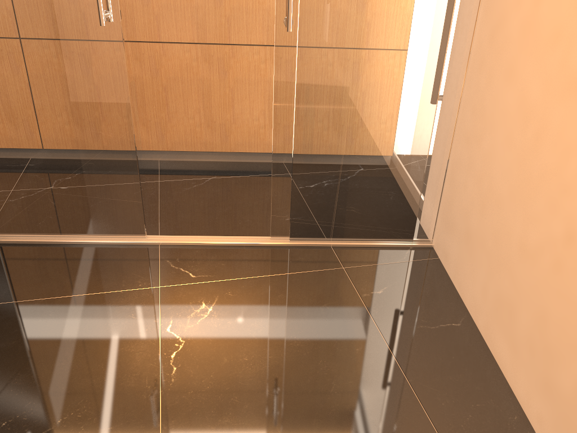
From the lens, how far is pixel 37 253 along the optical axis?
2814mm

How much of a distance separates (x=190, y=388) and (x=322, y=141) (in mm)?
1415

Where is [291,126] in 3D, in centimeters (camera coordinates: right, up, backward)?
(2, 48, -267)

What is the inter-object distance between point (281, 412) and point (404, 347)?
67 centimetres

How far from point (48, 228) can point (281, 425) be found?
187 cm

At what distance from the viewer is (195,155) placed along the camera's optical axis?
4.08m

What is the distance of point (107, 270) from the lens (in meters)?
2.70

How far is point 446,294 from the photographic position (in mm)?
2615

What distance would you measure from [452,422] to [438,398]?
115 mm

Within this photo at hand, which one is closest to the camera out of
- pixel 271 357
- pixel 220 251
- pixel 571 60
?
pixel 571 60

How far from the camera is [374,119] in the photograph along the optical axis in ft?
8.67

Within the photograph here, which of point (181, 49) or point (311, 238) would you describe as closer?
point (311, 238)

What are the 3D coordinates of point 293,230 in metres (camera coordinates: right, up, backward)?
(0.03, -0.08, -2.95)

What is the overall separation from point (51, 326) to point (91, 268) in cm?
47

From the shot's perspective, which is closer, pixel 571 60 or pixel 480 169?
pixel 571 60

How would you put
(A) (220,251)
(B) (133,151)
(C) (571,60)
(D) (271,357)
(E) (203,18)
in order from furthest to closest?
(E) (203,18), (A) (220,251), (B) (133,151), (D) (271,357), (C) (571,60)

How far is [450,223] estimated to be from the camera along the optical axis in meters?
2.76

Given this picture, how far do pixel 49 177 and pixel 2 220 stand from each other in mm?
416

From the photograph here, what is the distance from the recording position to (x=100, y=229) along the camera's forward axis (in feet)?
9.61

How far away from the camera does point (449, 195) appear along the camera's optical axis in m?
2.77

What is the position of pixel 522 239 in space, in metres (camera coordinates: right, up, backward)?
(0.93, -0.09, -1.99)

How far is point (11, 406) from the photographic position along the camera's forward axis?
190 centimetres

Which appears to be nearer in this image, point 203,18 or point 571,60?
point 571,60
